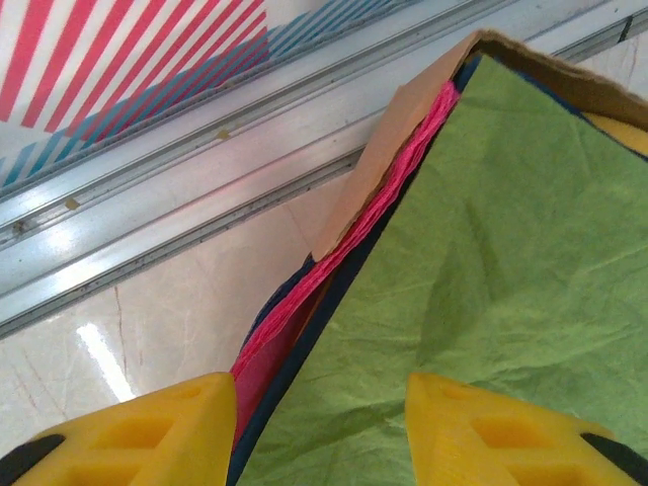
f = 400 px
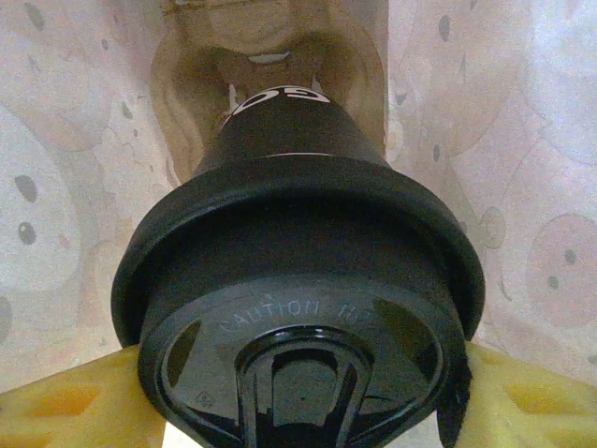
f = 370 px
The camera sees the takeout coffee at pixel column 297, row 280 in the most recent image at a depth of 60mm.
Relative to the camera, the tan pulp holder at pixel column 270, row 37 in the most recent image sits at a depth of 154mm.
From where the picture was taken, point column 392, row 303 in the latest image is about 65mm away.
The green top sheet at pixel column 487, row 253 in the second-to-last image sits 91mm from the camera.
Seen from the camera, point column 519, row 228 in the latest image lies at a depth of 92mm.
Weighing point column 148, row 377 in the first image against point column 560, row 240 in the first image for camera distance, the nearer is point column 560, row 240 in the first image.
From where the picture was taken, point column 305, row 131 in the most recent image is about 95mm away.
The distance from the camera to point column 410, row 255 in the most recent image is 71mm.
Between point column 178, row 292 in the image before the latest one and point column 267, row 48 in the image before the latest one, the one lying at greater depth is point column 267, row 48 in the image before the latest one.
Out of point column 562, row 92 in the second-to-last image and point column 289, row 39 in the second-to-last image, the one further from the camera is point column 289, row 39 in the second-to-last image.
